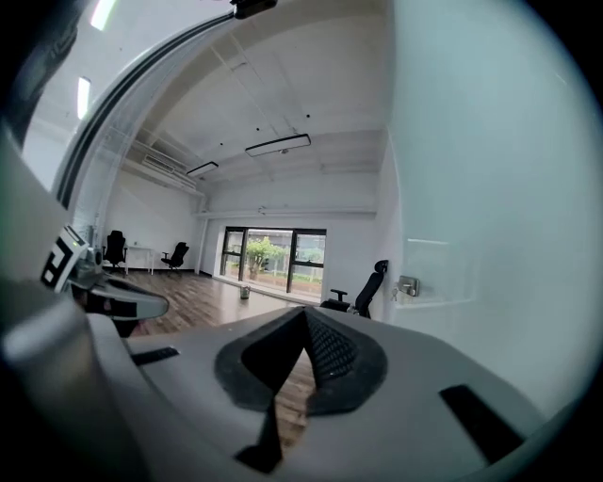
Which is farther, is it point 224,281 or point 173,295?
point 224,281

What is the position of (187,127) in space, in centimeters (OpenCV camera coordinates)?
(-252.8, -242.7, 214.0)

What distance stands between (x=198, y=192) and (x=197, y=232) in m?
1.493

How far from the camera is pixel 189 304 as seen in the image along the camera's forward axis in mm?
2023

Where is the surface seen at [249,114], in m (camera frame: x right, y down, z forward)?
(-0.953, -2.244, 2.022)

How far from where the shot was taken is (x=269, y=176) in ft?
12.257

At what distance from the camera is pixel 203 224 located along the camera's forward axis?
4.734 metres

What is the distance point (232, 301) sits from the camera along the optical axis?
266.3cm

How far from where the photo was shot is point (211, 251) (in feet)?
14.838

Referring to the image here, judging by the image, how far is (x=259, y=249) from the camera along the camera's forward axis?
4251mm

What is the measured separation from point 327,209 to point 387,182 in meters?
1.512

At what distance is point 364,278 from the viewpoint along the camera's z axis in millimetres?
2762

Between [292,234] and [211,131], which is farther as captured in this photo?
[292,234]

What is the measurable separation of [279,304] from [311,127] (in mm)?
3632

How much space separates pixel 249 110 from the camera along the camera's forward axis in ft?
6.367

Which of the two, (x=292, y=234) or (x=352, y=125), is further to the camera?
(x=292, y=234)

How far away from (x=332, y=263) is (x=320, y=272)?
486 millimetres

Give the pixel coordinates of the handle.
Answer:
[407, 286]
